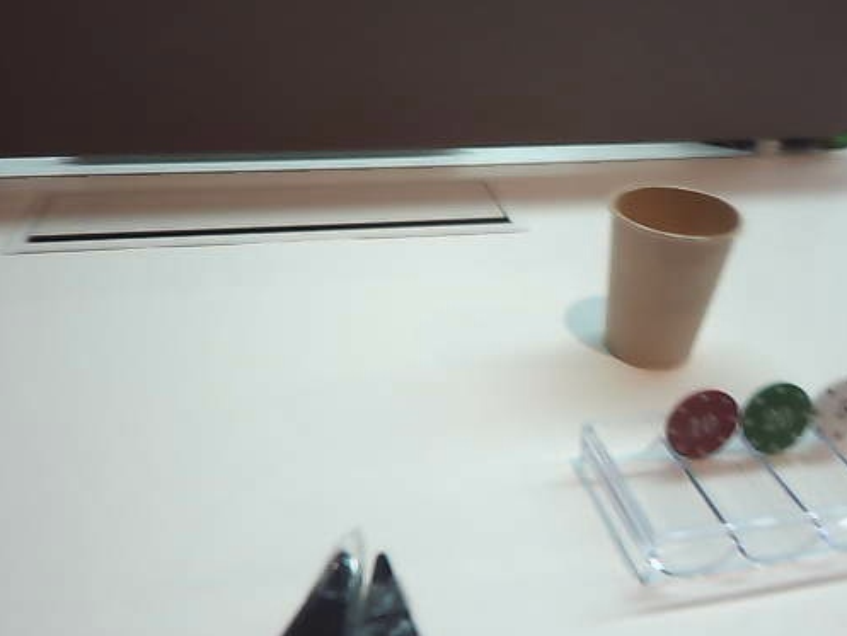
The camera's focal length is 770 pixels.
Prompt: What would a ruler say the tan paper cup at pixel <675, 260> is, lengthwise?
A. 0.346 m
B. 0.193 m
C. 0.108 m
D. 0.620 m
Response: C. 0.108 m

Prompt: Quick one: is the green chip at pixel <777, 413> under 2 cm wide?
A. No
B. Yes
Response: A. No

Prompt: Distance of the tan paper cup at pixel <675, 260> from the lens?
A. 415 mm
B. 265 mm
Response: A. 415 mm

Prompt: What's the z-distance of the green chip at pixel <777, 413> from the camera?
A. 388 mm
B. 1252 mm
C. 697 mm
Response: A. 388 mm

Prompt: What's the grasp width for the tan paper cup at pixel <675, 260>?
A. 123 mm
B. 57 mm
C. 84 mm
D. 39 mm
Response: B. 57 mm

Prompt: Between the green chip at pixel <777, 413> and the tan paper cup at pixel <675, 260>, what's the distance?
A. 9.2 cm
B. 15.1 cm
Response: A. 9.2 cm

